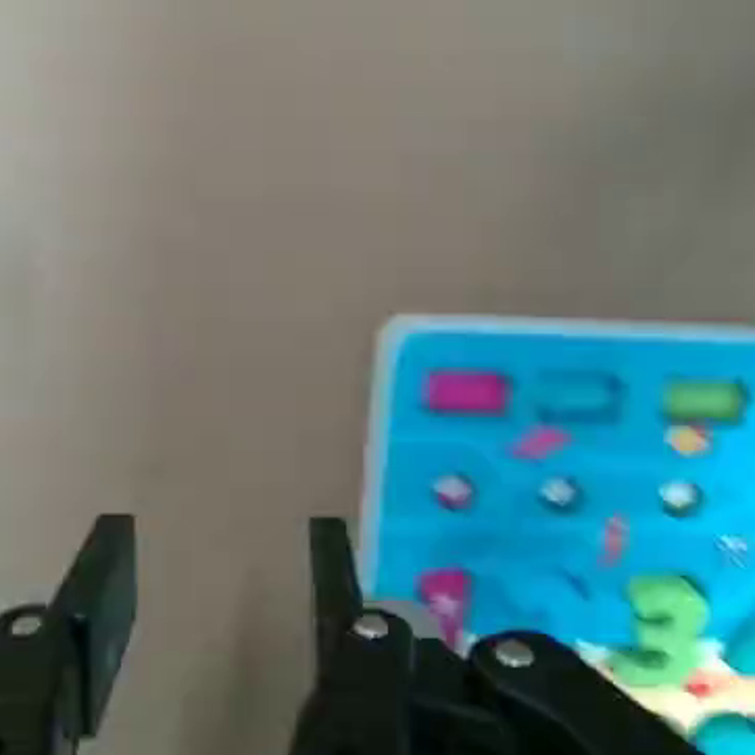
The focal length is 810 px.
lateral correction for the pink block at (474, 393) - Right: 6.8 centimetres.
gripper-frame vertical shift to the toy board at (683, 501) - Down: 2.5 centimetres.
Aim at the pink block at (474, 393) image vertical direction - Up.
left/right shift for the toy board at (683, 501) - Right: 13.6 centimetres.
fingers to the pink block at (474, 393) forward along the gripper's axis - 8.7 centimetres.
